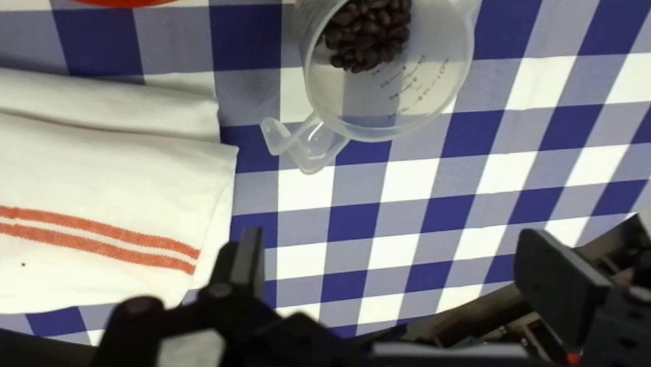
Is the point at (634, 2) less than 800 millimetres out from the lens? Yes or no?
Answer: Yes.
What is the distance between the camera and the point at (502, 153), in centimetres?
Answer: 38.9
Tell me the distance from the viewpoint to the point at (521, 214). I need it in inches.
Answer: 17.3
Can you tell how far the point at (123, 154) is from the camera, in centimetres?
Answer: 27.6
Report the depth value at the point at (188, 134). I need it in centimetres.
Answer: 29.2
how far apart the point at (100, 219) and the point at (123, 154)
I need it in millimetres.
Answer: 63
